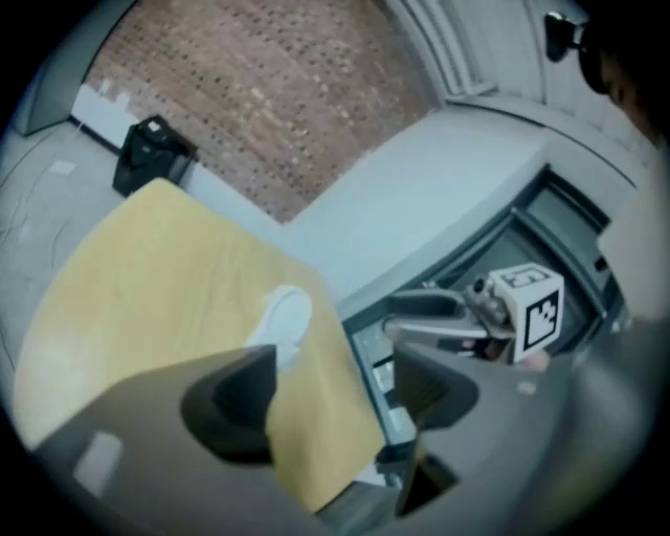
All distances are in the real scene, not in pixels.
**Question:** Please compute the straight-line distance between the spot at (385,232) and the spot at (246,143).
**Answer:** Roughly 1244 millimeters.

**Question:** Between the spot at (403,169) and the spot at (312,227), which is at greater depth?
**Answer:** The spot at (312,227) is more distant.

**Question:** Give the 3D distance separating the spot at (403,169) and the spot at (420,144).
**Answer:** ~321 millimeters

